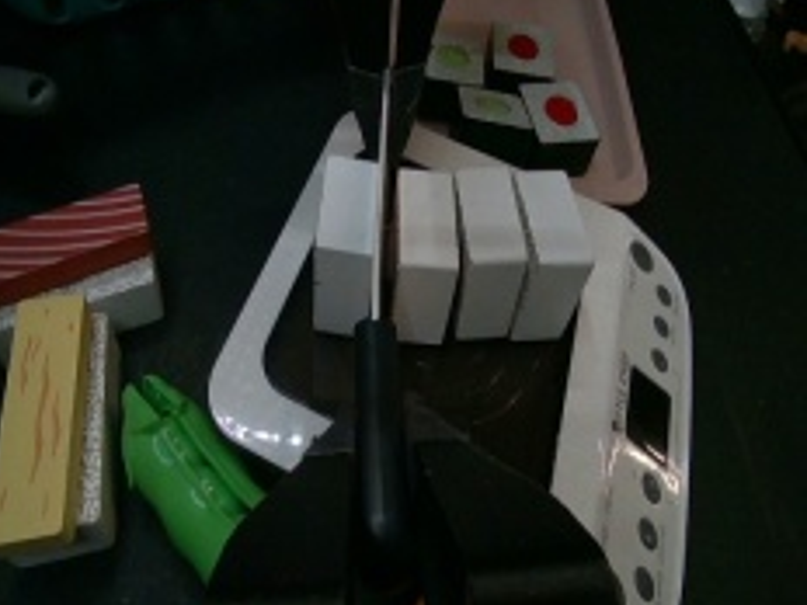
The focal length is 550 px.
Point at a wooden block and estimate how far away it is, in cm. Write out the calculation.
Location: (36, 481)
Endpoints: (3, 422), (82, 430)
Apparent size = sqrt((82 - 3)**2 + (430 - 422)**2) = 79 px
True size ~ 2.5 cm
Depth = focal length * true size / apparent size = 550 * 2.5 / 79 = 17.4 cm
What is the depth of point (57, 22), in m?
0.298
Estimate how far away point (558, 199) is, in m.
0.197
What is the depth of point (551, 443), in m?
0.198
